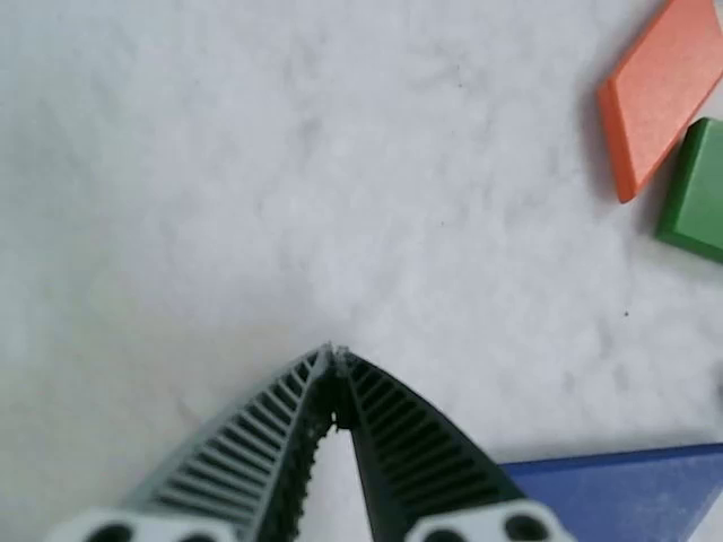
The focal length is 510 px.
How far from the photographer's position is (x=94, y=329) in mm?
150

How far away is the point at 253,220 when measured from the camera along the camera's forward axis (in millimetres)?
152

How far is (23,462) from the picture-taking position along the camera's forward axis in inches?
5.83

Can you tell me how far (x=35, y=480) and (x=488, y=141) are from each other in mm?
165

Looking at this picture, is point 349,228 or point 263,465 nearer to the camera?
point 263,465

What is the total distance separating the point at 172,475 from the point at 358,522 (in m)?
0.084

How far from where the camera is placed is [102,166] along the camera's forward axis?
153mm

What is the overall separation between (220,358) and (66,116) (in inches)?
3.36

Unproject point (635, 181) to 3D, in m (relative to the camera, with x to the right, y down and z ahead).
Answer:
(0.084, -0.024, 0.151)

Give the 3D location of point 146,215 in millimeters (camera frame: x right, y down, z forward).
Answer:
(-60, -15, 152)

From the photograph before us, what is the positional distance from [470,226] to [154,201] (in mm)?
94

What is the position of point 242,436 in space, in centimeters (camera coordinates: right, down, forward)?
(-1.9, 3.1, 9.3)

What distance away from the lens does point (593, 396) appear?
153 mm

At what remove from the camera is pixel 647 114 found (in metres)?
0.153

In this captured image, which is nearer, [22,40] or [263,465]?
[263,465]

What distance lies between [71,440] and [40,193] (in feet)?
0.238

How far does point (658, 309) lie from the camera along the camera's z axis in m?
0.154

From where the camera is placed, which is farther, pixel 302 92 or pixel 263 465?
pixel 302 92

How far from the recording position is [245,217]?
152 millimetres

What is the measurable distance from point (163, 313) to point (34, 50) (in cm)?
8.9

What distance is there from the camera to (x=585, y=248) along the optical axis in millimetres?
155
